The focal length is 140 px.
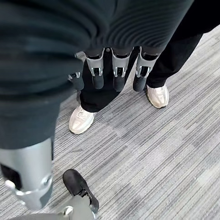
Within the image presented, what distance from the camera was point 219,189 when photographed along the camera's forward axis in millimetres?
590

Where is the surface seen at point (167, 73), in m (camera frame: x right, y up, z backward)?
(0.252, 0.161, -0.644)

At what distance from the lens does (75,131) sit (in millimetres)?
613

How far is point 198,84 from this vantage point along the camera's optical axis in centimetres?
80.3

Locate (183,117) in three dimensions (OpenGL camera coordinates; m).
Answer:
(0.364, -0.036, -0.716)

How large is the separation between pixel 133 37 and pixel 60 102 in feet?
0.180

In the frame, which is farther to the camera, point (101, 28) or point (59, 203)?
point (59, 203)

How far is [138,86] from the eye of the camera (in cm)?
17.1

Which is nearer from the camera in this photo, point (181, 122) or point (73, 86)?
point (73, 86)

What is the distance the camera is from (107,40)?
3.27 inches

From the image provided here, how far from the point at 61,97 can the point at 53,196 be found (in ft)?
2.032

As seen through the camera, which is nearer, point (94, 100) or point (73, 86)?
point (73, 86)

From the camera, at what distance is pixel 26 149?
0.061m

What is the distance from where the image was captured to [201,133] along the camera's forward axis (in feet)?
2.244

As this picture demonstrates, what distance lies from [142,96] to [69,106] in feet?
1.247

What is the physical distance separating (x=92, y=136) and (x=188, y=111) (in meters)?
0.495

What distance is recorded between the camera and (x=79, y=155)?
614mm
